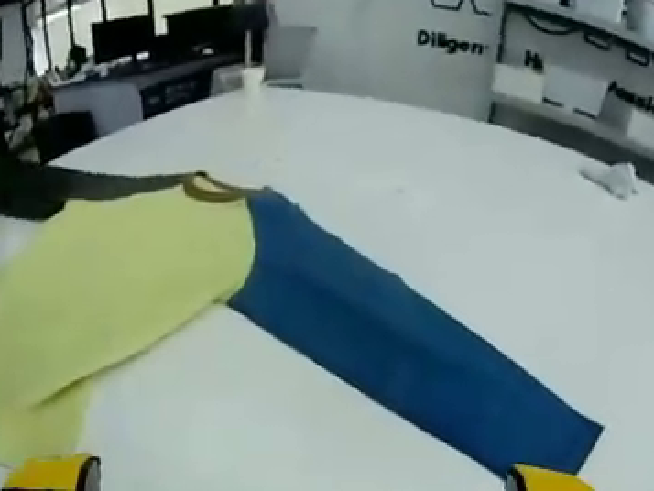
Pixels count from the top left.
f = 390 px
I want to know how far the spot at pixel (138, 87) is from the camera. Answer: 199.9 centimetres
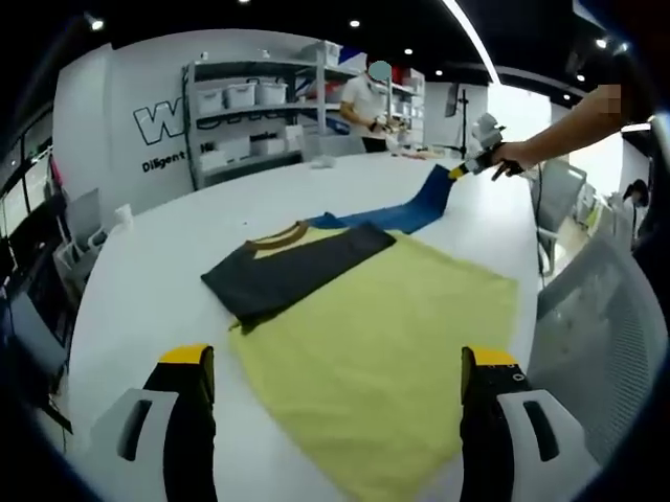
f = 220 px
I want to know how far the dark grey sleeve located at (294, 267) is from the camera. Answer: 33.3 centimetres
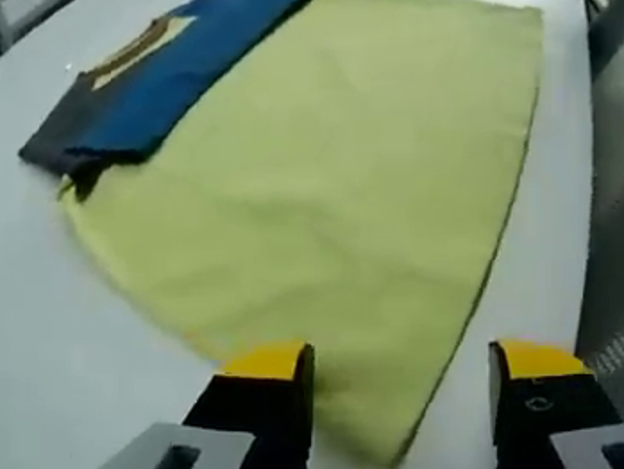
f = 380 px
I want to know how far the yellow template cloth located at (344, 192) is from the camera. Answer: 18.5 centimetres
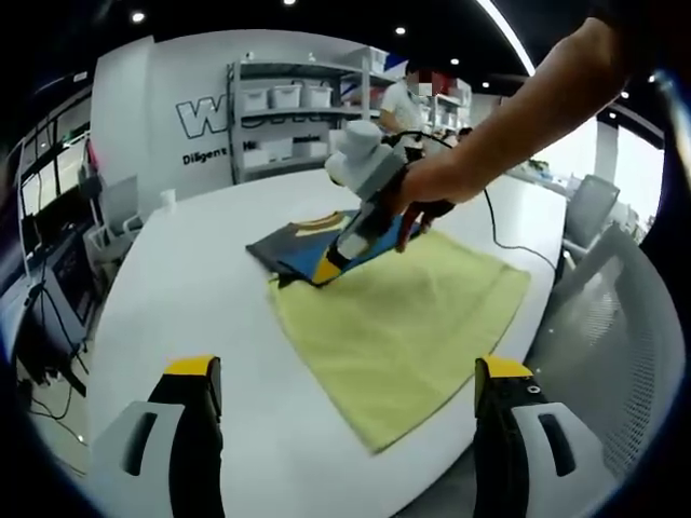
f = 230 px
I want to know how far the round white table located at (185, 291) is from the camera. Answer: 28.7 centimetres
